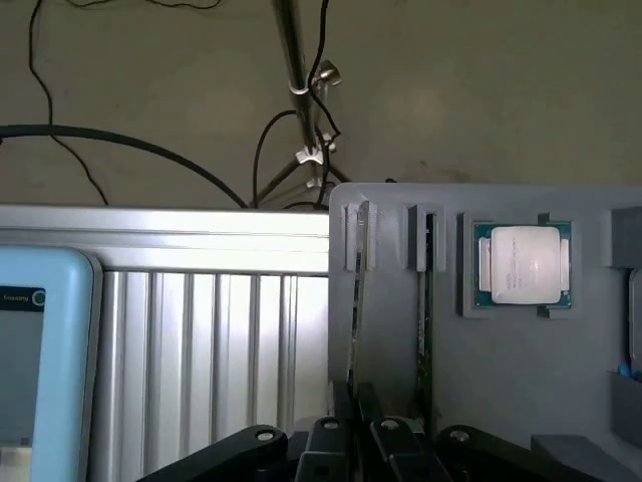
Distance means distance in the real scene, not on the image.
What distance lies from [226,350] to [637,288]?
23.3 cm

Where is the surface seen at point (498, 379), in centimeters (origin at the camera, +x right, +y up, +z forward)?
(10.2, -7.6, 22.5)

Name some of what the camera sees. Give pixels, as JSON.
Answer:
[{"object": "ram", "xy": [355, 300]}]

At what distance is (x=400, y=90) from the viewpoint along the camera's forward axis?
3.618 feet

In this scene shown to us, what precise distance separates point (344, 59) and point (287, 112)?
221mm

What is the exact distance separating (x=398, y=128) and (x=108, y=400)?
1.02 metres

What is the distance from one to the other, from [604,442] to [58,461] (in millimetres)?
297

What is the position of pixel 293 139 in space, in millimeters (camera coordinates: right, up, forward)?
(-74, 296, 1096)

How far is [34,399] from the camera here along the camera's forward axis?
203 mm

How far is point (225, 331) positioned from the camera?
9.25 inches

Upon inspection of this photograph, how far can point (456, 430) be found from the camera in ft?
0.34

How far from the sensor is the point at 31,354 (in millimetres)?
204

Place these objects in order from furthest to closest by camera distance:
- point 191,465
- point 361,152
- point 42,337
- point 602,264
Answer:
point 361,152
point 602,264
point 42,337
point 191,465

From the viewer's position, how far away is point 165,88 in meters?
1.11

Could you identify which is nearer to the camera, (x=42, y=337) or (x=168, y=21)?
(x=42, y=337)

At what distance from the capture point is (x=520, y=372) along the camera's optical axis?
22.5 centimetres

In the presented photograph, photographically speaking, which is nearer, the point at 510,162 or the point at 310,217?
the point at 310,217

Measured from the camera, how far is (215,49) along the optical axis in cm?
111.4
